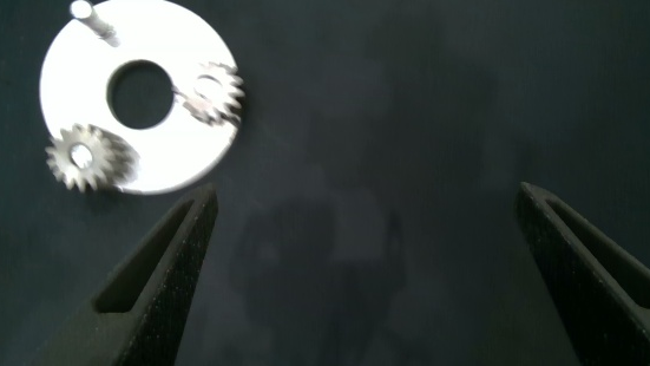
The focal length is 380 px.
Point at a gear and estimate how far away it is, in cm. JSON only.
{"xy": [87, 157], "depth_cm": 24.3}
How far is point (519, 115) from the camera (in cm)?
29.3
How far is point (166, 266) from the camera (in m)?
0.088
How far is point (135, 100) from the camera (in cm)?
27.4
